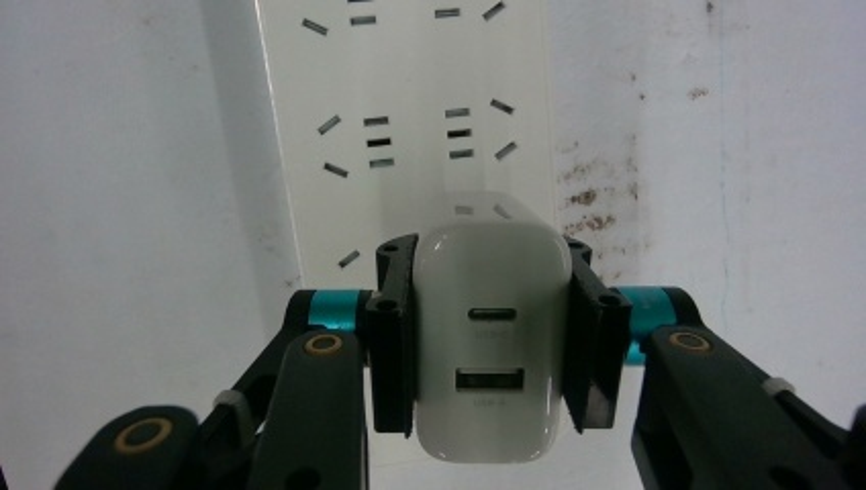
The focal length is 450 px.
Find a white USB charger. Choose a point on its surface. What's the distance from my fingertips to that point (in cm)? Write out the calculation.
Where the fingertips would meet: pixel (467, 270), depth ≈ 11.2 cm
White USB charger: pixel (493, 341), depth ≈ 8.5 cm
Forward = object depth - fingertip depth = 8.5 - 11.2 = -2.7 cm
Right of the fingertips ≈ 0.3 cm
Down from the fingertips ≈ 1.2 cm
Total distance = √(forward² + right² + down²) = √((-2.7)² + 0.3² + 1.2²) = 3.0 cm
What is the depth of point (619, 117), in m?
0.172
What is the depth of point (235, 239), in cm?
16.6
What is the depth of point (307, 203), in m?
0.139
